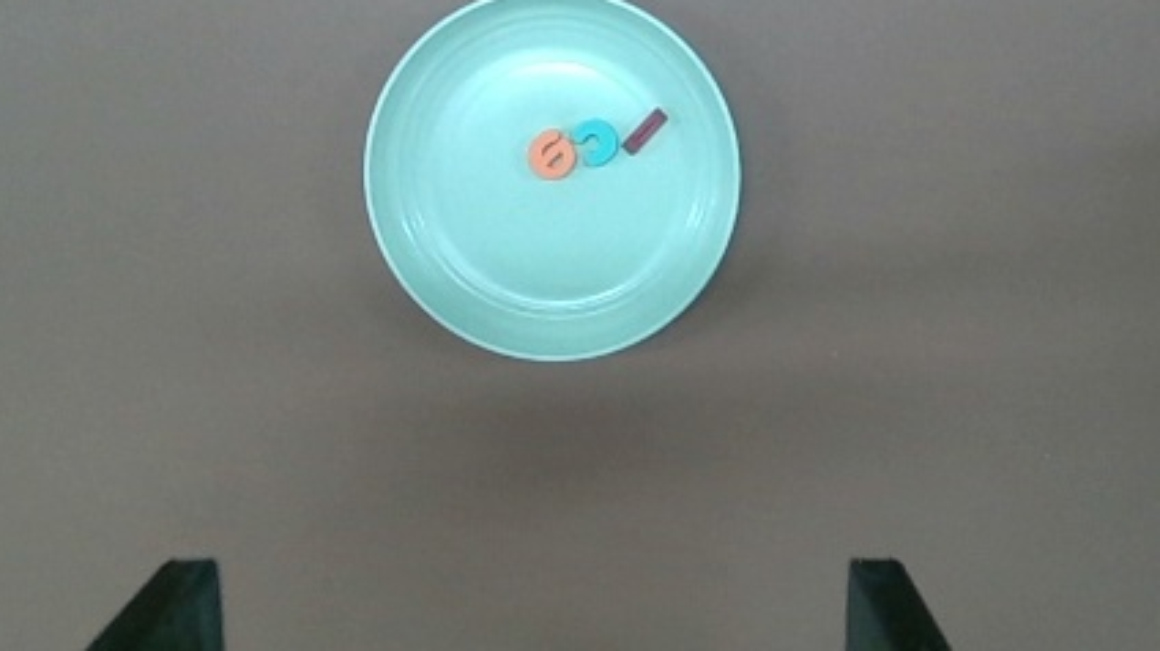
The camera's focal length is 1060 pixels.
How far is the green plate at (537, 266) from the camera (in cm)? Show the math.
Actual span ≈ 19.7 cm
Edge pixels: (365, 173), (740, 173)
Apparent span = 740 − 365 = 375 px
Depth = focal length × actual span ÷ apparent span = 1060 × 19.7 ÷ 375 = 55.7 cm
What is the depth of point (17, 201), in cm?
58.9
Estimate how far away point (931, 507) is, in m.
0.599
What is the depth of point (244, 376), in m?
0.598
